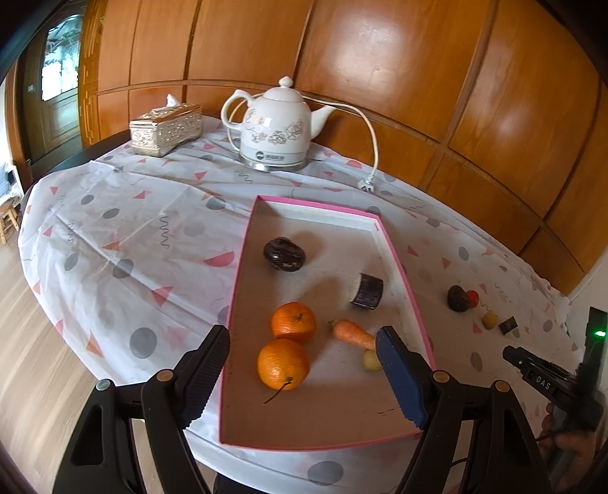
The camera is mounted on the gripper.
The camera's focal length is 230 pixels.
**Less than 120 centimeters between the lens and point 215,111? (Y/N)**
Y

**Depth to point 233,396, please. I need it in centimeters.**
In camera coordinates, point 233,396 has a depth of 15.9 centimeters.

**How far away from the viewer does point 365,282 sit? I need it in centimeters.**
From where the picture was taken, point 365,282 is about 23.1 centimeters away.

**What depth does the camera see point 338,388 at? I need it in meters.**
Point 338,388 lies at roughly 0.183 meters from the camera.

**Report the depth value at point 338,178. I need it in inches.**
From the lens, point 338,178 is about 18.8 inches away.

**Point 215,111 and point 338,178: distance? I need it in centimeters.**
As the crow flies, point 215,111 to point 338,178 is 44.2 centimeters.

